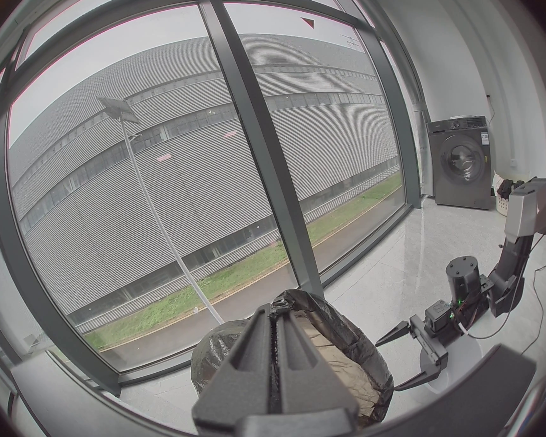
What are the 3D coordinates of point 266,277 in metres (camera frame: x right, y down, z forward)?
(-0.037, 0.316, 0.856)

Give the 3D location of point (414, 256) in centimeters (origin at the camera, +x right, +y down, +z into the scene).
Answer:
(96.7, 25.6, 89.0)

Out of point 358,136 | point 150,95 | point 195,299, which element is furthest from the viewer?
point 358,136

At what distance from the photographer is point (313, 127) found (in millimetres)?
846

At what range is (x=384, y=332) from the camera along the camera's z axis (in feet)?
1.86

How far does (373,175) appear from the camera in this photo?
3.691ft

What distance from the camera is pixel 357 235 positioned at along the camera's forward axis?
113.6cm

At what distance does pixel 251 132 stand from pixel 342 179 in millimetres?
635

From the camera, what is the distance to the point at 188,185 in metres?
0.63

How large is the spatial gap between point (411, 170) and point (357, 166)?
71.6 cm

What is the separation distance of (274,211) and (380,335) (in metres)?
0.78

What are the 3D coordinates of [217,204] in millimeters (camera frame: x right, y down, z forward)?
(-243, -64, 697)

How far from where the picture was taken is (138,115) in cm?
49.3

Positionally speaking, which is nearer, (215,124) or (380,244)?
(215,124)

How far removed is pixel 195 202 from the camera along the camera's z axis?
65.6cm

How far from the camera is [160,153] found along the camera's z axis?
22.21 inches

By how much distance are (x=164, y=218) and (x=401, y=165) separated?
1865 mm

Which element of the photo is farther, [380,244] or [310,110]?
[380,244]

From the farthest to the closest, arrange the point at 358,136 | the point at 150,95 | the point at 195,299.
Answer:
the point at 358,136 > the point at 195,299 > the point at 150,95

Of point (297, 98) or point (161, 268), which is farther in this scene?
point (297, 98)

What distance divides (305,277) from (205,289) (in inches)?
20.51

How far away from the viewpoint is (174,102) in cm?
54.5

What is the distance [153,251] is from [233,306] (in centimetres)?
48.9
